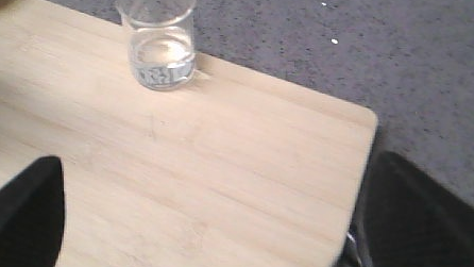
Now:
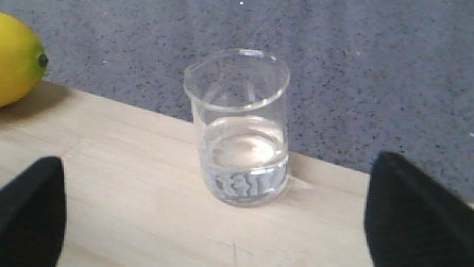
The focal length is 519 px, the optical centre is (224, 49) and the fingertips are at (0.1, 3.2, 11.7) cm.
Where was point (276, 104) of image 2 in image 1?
[186, 20]
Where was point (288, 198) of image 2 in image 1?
[193, 85]
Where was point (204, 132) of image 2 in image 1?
[131, 36]
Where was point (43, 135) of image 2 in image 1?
out of view
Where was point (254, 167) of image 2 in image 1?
[169, 63]
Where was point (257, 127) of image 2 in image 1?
[172, 33]
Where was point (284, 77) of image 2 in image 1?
out of view
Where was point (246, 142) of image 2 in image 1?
[164, 44]
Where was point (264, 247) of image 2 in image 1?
[172, 118]
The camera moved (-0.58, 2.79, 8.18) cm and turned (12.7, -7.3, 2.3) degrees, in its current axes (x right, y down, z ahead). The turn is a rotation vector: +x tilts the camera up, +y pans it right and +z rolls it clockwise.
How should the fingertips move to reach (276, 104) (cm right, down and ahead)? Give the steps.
In image 1: (186, 20)
Lens distortion: small
Without the rotation = (186, 20) rotated by (-12.7, 7.3, -2.3) degrees = (254, 136)
Shift in y = 136 - 104 = 32 px
Pixels from centre = 136 - 49 = 87 px
Depth = (focal length × move down - pixels from centre × move ahead) / shift = (519 × 2.79 - 87 × 8.18) / 32 = (1448.01 - 711.66) / 32 = 736.35 / 32 = 23.0 cm
Right of the camera = (x - centre x) × depth / focal length = (276 - 224) × 23.0 / 519 = 2.3 cm
Down from the camera = (y - centre y) × depth / focal length = (104 - 49) × 23.0 / 519 = 2.4 cm
From the fingertips = (right, down, depth) - fingertips = (2.3, 2.4, 23.0) - (0.1, 3.2, 11.7) = (2.2, -0.8, 11.3) cm
Is that point where the fingertips would close? no
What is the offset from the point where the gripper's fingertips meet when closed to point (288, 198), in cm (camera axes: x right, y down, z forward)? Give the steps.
In image 1: (193, 85)
Lens distortion: small
Without the rotation = (193, 85) rotated by (-12.7, 7.3, -2.3) degrees = (263, 205)
Shift in x = 263 - 288 = -25 px
Pixels from centre = 263 - 224 = 39 px
Depth = (focal length × move right - pixels from centre × move ahead) / shift = (519 × (-0.58) - 39 × 8.18) / (-25) = (-301.02 - 319.02) / (-25) = -620.04 / (-25) = 24.8 cm
Right of the camera = (x - centre x) × depth / focal length = (288 - 224) × 24.8 / 519 = 3.1 cm
Down from the camera = (y - centre y) × depth / focal length = (198 - 49) × 24.8 / 519 = 7.1 cm
From the fingertips = (right, down, depth) - fingertips = (3.1, 7.1, 24.8) - (0.1, 3.2, 11.7) = (3.0, 3.9, 13.1) cm
Is that point where the fingertips would close? no
